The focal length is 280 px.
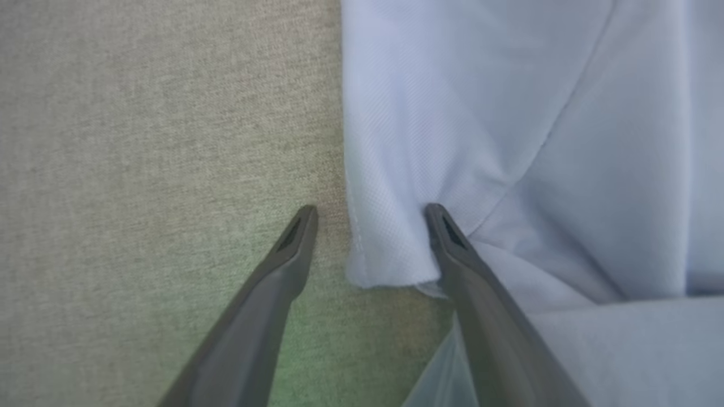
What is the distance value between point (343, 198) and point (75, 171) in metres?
0.10

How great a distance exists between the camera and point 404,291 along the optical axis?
0.296ft

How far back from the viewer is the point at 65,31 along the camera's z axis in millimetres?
109

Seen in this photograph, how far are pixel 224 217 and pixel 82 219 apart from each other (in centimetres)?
5.6

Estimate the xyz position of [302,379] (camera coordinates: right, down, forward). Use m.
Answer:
(-0.019, 0.062, 0.090)

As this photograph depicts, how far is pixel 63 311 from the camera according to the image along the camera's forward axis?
0.10 m

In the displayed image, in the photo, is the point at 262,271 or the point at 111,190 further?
the point at 111,190

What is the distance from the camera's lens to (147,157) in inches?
3.91

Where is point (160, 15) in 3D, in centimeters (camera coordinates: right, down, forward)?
(-8.1, -7.2, 10.8)

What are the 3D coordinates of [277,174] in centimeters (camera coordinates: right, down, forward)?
(-2.9, -0.6, 9.7)

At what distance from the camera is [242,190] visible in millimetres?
96

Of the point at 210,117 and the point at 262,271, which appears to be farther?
the point at 210,117

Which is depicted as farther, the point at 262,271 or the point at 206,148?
the point at 206,148

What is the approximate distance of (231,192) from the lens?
0.10 meters

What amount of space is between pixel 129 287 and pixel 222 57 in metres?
0.09

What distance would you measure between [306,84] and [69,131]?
0.10 metres

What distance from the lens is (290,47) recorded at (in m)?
0.10

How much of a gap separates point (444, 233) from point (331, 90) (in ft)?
0.21

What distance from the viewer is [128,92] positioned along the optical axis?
103 mm

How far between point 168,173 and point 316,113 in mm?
58

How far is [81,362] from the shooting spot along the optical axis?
93 millimetres
